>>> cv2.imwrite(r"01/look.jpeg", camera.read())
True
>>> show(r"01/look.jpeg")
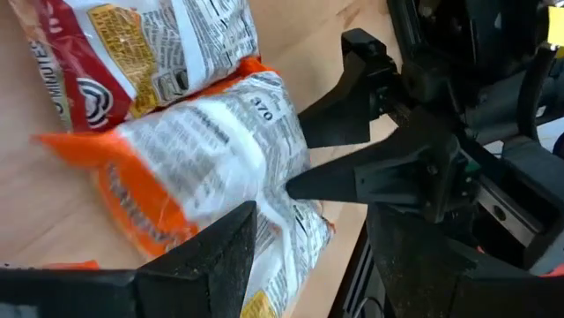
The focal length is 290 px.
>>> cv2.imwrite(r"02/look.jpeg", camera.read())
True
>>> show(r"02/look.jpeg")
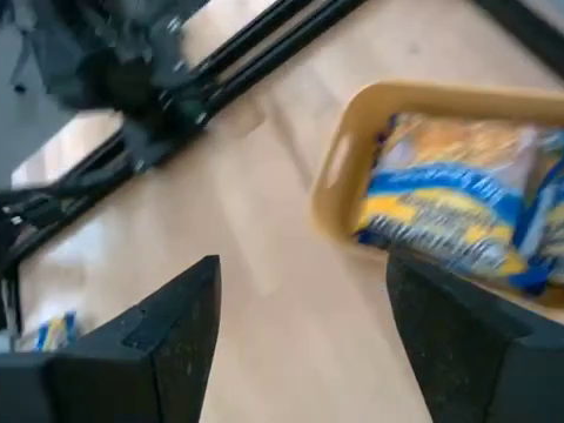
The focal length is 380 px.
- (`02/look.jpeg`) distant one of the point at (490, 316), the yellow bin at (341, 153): the yellow bin at (341, 153)
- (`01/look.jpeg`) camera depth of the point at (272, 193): 5.1 inches
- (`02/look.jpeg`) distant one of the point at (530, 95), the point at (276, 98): the point at (276, 98)
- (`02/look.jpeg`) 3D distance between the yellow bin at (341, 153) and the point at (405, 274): 9.9 inches
